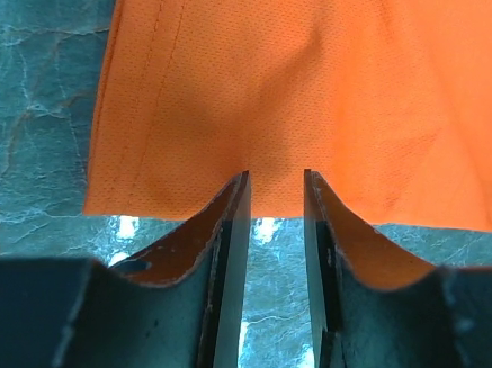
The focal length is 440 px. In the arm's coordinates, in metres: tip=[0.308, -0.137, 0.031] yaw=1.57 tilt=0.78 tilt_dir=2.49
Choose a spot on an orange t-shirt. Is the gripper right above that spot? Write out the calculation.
Orange t-shirt: pixel (394, 25)
Spot straight below the gripper: (251, 167)
Offset right in the image ≈ 0.066 m
Offset up in the image ≈ 0.050 m
Image right, in the arm's axes = (cos(yaw), sin(yaw)) = (cos(1.57), sin(1.57)) = (0.001, 1.000)
Image up, in the arm's axes = (-sin(yaw), cos(yaw)) = (-1.000, 0.001)
Move = offset right * image right + offset up * image up = 0.066 * (0.001, 1.000) + 0.050 * (-1.000, 0.001) = (-0.050, 0.066) m
New position = tip + move = (0.308, -0.137) + (-0.050, 0.066) = (0.258, -0.071) m
Length of the move = sqrt((-0.050)^2 + 0.066^2) = 0.083 m
Lined up (within 0.02 m)? 0.083 >= 0.02, so no
